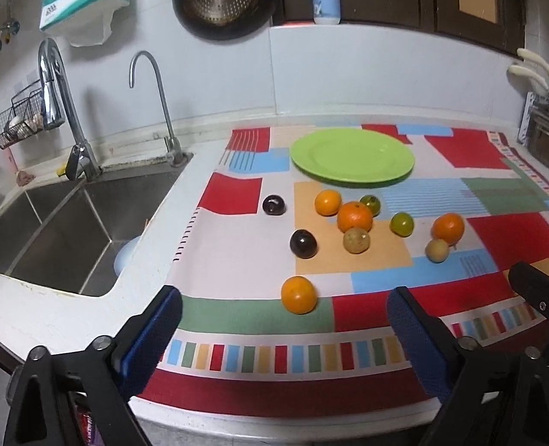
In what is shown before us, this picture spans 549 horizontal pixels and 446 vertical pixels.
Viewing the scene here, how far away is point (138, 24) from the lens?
16.14 inches

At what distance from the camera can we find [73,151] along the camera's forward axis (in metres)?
0.449

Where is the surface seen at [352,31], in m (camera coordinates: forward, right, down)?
(0.423, 0.157, -0.397)

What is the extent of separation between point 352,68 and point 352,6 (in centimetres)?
16.8

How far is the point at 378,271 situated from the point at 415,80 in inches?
19.05

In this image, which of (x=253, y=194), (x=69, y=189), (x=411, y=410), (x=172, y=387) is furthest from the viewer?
(x=69, y=189)

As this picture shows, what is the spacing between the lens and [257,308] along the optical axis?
0.764 ft

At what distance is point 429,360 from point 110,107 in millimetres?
756

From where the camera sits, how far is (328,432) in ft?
0.457

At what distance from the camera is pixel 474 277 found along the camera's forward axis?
0.721ft

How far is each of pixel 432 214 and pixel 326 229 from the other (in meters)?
0.151

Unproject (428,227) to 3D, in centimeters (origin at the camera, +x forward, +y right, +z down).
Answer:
(28.9, 19.2, 0.7)

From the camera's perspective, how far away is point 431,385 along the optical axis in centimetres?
6.0

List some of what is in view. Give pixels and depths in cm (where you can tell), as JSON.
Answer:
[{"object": "green plate", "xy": [352, 158], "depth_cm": 43.9}, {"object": "colourful cloth", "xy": [502, 233], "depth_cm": 26.0}, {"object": "steel sink", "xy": [55, 233]}]

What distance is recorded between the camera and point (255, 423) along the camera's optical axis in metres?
0.150

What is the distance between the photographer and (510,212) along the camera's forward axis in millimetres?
286

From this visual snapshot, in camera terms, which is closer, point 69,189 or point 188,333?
point 188,333

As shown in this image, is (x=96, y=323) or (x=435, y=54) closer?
(x=96, y=323)
